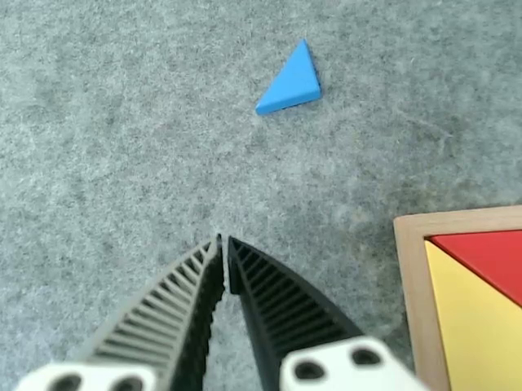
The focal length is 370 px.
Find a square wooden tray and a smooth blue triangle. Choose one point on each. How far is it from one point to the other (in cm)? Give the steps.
Square wooden tray: at (409, 302), depth ≈ 15.0 cm
Smooth blue triangle: at (289, 81), depth ≈ 18.5 cm
Offset across the image ≈ 11.0 cm
Depth offset = 18.5 - 15.0 = 3.5 cm
Distance = √(offset across the image² + depth offset²) = √(11.0² + 3.5²) = 11.5 cm
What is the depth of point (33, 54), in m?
0.224
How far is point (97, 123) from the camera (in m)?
0.204
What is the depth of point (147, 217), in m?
0.185
